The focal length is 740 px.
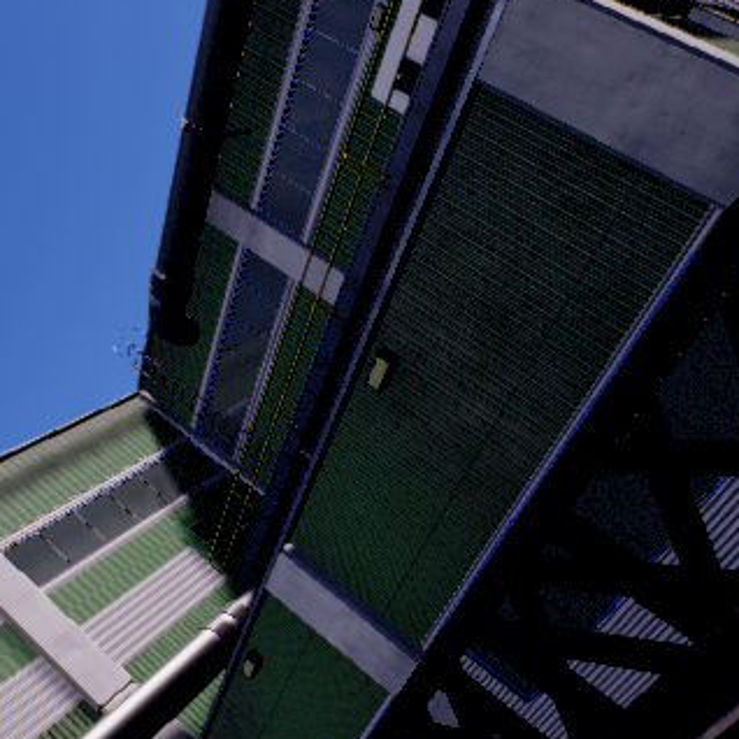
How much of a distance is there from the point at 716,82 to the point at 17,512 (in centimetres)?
1914

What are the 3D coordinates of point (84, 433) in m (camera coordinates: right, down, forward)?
(-8.77, 1.98, 22.56)

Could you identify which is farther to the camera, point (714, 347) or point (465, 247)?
point (465, 247)

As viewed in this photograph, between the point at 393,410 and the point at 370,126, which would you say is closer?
the point at 393,410

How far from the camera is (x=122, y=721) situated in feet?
48.6

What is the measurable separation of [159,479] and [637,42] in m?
19.1

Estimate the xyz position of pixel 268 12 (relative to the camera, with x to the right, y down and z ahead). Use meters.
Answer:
(-2.37, -8.23, 17.45)

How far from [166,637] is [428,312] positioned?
43.9ft

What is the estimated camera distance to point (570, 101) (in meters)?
6.78

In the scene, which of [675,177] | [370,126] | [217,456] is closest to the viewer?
[675,177]

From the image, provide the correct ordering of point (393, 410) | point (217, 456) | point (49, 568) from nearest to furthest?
point (393, 410), point (49, 568), point (217, 456)

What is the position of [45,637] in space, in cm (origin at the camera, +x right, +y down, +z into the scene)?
(-755, 624, 1688)

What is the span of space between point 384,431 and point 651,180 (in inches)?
170

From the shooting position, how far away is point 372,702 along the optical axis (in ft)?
37.4

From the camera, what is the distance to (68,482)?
20.9m

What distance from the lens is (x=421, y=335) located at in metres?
8.68

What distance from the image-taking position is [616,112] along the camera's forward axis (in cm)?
661

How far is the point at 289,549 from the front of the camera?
11.0 m

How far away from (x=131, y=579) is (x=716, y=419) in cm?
1599

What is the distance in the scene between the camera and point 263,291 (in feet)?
67.5

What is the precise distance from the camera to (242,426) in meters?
22.7

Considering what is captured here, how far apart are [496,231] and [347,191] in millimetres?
10718

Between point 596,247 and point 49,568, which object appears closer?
point 596,247
